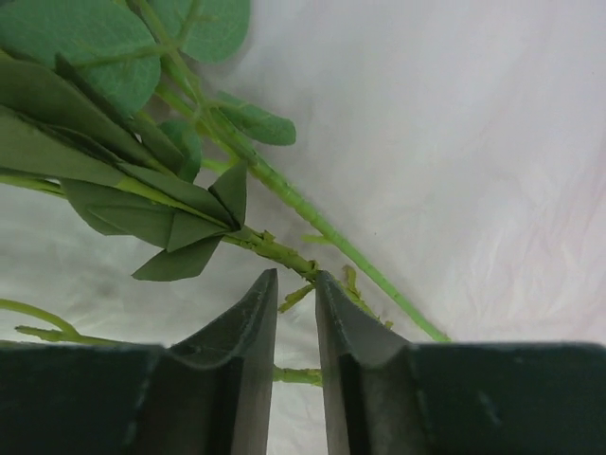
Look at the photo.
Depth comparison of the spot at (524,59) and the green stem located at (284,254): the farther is the spot at (524,59).
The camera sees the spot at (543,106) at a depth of 0.189m.
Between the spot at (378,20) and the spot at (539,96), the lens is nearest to the spot at (378,20).
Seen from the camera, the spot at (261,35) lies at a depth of 0.127m.
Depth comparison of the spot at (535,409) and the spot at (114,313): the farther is the spot at (114,313).
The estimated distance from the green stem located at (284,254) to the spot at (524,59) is 0.147m.
